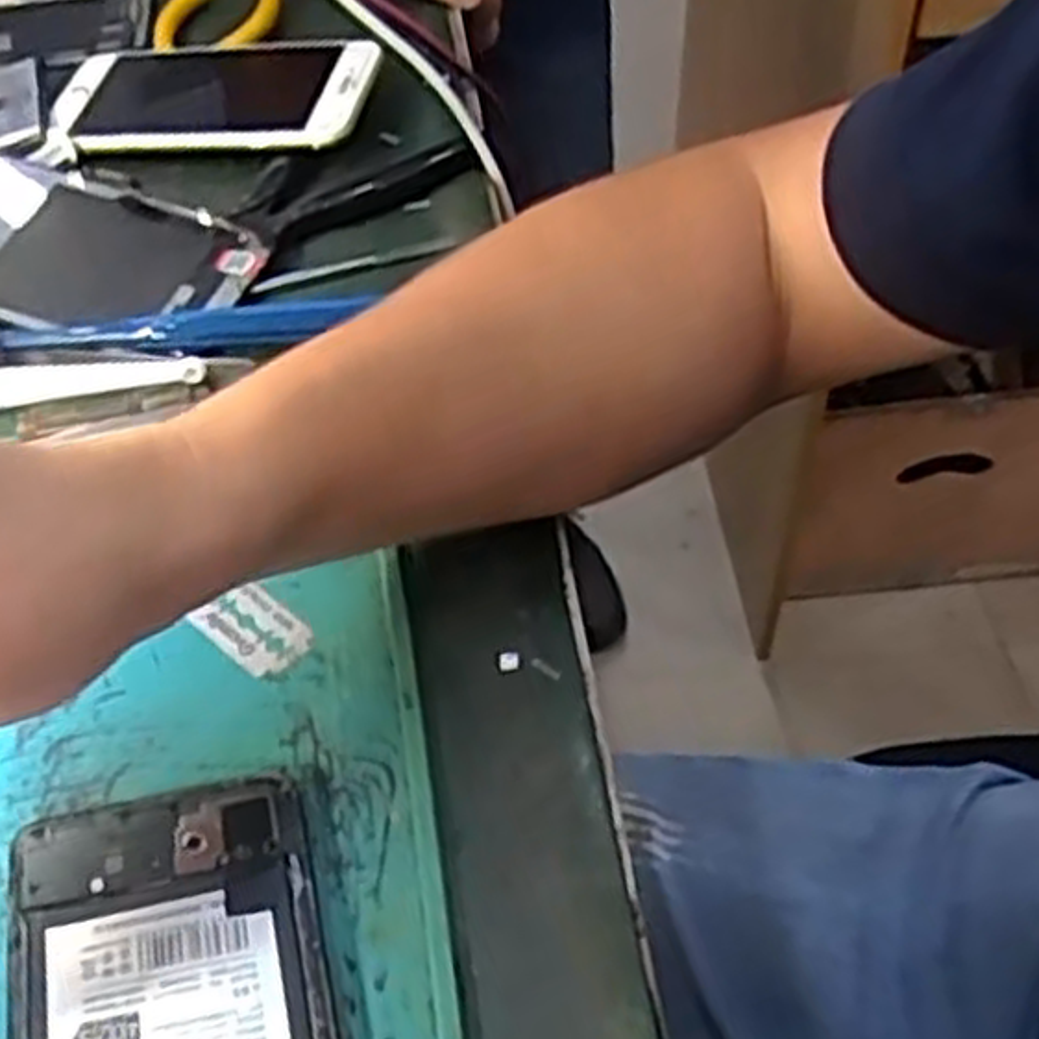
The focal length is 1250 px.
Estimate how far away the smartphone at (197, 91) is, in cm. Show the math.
Opposite edges: (58, 102), (372, 93)
Physical span across the line of sight ≈ 12.8 cm
Span in the image = sqrt((372 - 58)^2 + (102 - 93)^2) = 314 px
Depth = focal length * physical span / span in the image = 1250 * 12.8 / 314 = 51.0 cm
